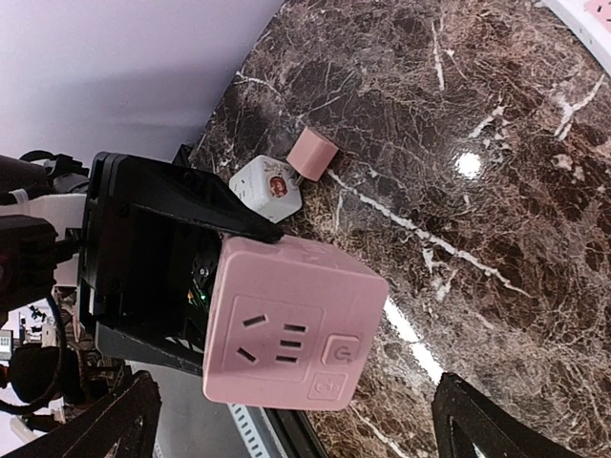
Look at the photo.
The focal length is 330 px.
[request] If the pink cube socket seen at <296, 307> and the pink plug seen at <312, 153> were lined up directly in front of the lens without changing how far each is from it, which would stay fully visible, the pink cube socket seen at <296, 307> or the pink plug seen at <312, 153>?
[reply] the pink cube socket
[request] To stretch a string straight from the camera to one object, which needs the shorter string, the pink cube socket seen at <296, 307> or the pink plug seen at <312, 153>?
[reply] the pink cube socket
